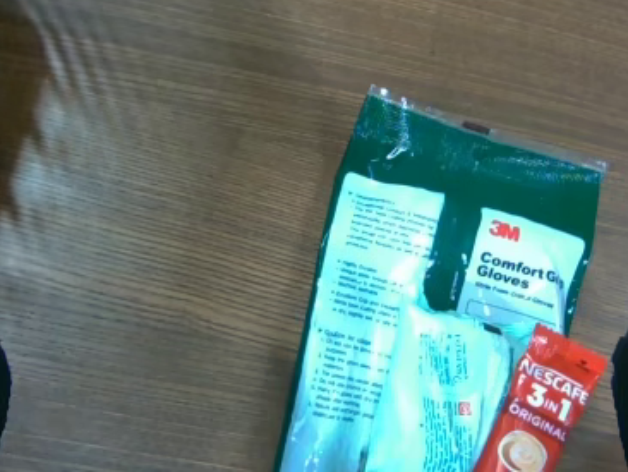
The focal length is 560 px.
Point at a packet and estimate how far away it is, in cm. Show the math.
Position in the image: (560, 369)
Opposite edges: (508, 398), (570, 428)
Size in pixels = √((570 − 508)² + (428 − 398)²) = 69 px
True size ≈ 2.7 cm
Depth = focal length × true size / size in pixels = 560 × 2.7 / 69 = 21.9 cm
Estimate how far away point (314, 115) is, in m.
0.300
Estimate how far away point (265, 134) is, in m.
0.294
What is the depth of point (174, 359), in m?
0.263
